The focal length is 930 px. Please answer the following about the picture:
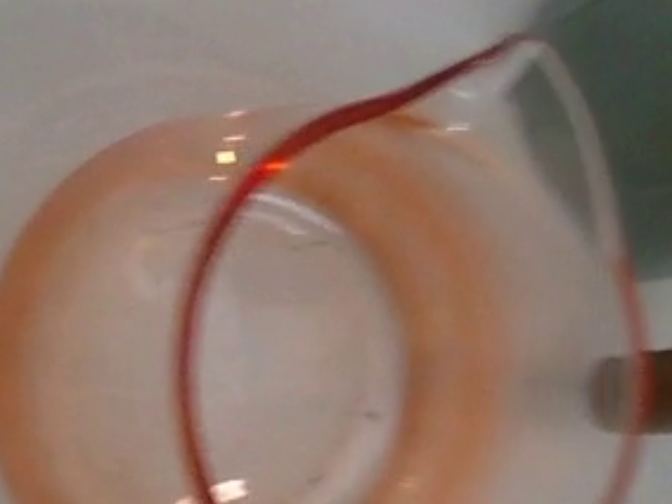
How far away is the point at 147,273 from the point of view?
19.6cm

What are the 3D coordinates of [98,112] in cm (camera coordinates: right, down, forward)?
(-4.9, -2.9, 19.6)

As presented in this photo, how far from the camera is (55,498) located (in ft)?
0.60

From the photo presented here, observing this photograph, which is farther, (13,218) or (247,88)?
(247,88)

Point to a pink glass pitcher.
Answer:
(313,412)

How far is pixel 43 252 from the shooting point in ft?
0.61

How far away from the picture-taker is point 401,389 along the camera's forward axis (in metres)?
0.22

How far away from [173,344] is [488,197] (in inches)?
2.83

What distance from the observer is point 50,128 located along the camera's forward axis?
0.19 meters

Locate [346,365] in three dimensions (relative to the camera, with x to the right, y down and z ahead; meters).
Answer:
(0.002, 0.026, 0.214)

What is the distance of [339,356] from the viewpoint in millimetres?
213

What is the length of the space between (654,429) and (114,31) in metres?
0.15

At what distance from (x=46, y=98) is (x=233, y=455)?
0.08 m

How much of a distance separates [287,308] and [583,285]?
0.07 m

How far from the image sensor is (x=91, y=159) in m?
0.19

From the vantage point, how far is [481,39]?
241mm
